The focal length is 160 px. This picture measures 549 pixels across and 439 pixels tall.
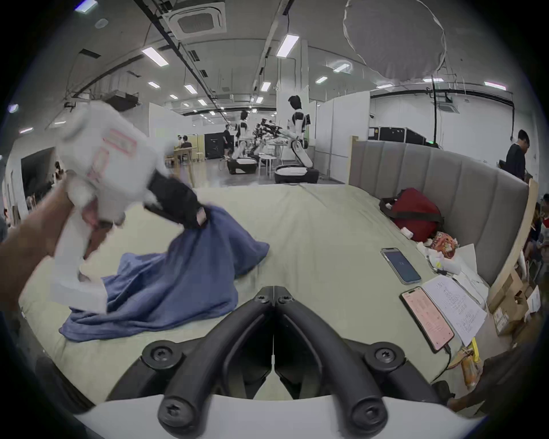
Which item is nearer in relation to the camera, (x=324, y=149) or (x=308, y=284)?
(x=308, y=284)

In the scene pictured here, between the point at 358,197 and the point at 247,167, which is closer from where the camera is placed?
the point at 358,197

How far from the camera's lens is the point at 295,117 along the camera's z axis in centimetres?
204.4

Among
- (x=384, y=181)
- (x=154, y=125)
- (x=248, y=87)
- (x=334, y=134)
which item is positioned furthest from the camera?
(x=248, y=87)

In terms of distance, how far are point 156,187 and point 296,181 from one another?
237.8 cm

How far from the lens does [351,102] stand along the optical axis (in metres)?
2.147

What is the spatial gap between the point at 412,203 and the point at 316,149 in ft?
11.666

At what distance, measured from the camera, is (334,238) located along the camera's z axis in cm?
47.4

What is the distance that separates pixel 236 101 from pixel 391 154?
825.3cm

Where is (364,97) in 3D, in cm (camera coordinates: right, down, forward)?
(143.7, -195.3, 185.6)

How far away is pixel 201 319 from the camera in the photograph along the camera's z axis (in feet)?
0.747

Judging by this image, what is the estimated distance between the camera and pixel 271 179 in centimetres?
323.6

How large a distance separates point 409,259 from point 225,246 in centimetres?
49.6

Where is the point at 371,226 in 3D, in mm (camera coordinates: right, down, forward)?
(362, 24, 543)

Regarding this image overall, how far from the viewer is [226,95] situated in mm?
6138

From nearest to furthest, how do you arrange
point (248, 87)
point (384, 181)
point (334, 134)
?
point (384, 181) → point (334, 134) → point (248, 87)

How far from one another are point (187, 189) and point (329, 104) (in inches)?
145.69

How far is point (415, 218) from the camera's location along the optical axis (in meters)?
0.449

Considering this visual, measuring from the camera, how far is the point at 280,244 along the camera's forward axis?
0.444 m

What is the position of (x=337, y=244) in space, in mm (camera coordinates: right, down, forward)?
(183, 71, 447)

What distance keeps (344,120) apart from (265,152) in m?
2.811

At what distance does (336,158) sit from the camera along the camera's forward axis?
2.932 m

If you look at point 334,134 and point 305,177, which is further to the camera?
point 334,134
